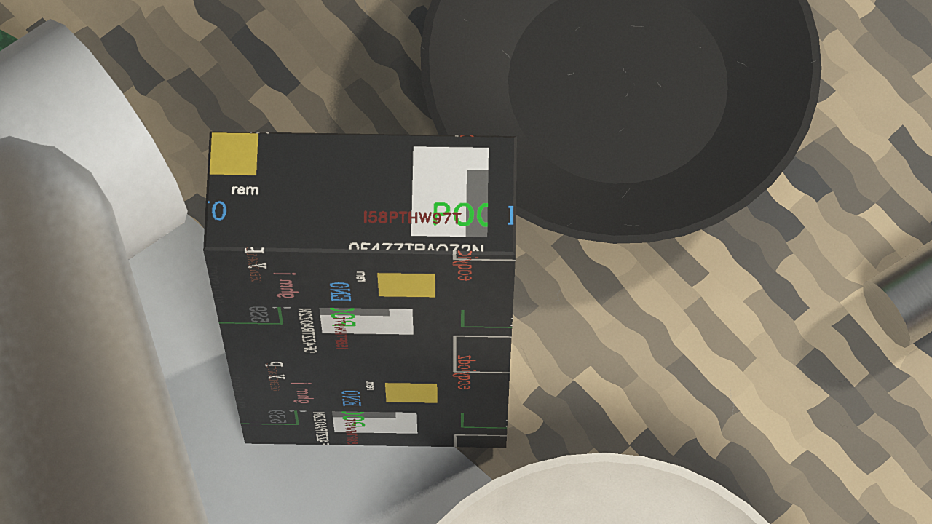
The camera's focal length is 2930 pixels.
By my estimate, the surface at (x=180, y=68) is one hundred six centimetres from the camera.
The plate at (x=628, y=104) and the box at (x=365, y=284) sit about twenty-two centimetres from each other.
The plate at (x=628, y=104) appears at a camera distance of one hundred five centimetres.
